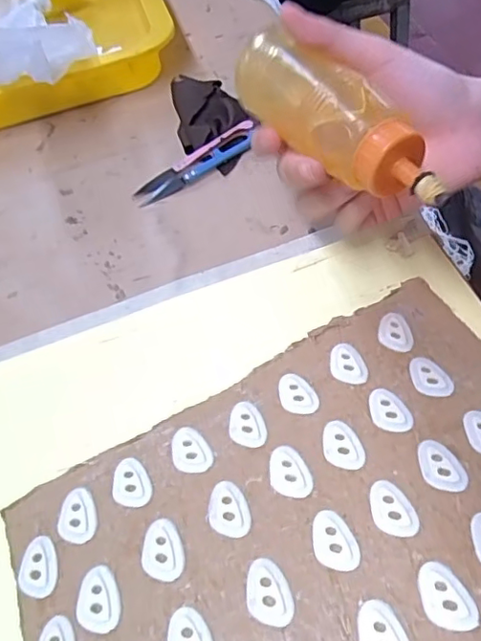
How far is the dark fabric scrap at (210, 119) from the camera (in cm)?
42.1
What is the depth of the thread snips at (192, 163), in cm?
40.1
